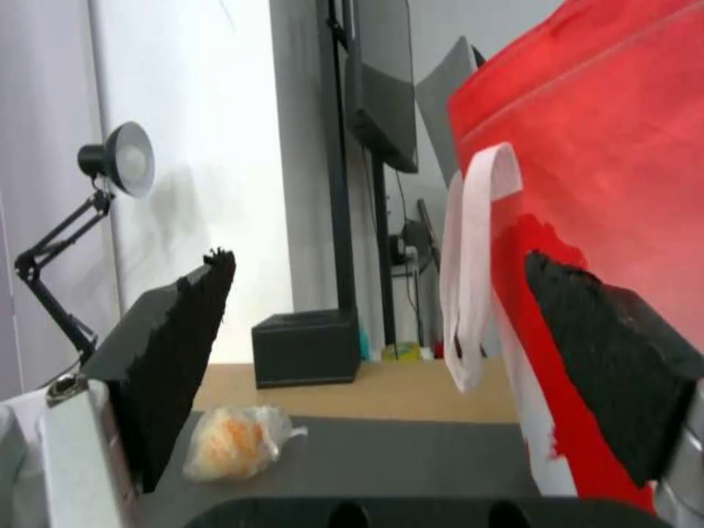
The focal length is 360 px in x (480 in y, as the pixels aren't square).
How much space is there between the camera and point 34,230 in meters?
1.038

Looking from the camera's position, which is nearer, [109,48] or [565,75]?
[565,75]

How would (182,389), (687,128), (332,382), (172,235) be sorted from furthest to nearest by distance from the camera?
(172,235) > (332,382) > (687,128) > (182,389)

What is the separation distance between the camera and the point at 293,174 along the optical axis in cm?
87.7

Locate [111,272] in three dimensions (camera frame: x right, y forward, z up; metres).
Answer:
(-0.670, 0.976, -0.016)

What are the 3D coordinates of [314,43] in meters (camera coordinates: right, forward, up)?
(-0.111, 1.013, 0.473)

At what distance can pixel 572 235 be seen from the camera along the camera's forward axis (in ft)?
0.576

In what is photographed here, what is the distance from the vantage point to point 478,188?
193 millimetres

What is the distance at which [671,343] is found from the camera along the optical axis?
7.8cm

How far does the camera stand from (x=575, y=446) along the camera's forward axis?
0.631 feet

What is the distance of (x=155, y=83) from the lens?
928 mm

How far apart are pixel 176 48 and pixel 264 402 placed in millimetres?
711

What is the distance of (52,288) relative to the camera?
1.014m

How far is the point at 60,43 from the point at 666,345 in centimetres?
133.1

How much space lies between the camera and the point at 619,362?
0.086m

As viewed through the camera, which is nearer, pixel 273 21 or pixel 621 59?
pixel 621 59

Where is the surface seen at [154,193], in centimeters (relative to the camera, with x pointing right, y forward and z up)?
(-53.8, 95.6, 14.3)

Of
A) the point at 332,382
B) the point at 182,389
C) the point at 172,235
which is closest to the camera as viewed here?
the point at 182,389

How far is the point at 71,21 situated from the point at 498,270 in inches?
48.36

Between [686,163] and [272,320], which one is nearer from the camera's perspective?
[686,163]

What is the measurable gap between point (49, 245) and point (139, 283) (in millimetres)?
215

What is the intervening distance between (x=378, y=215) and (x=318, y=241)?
504mm

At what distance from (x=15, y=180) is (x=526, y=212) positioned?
4.576 ft
